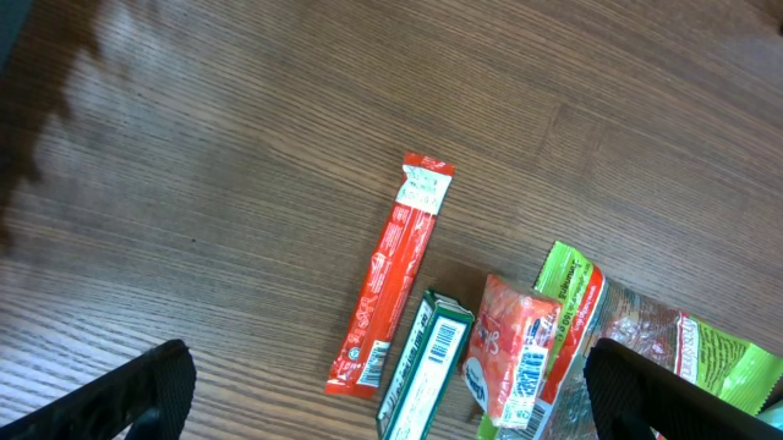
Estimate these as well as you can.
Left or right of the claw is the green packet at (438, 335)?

Right.

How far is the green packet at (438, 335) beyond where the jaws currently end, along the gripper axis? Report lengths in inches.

4.0 in.

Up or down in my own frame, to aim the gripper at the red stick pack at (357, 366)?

Down.

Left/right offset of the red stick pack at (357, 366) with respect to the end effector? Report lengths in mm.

20 mm to the left.

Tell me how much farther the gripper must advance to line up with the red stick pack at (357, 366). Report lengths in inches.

4.2 in.

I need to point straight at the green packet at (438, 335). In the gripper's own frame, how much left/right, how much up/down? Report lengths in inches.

1.0 in to the right / 3.3 in down.

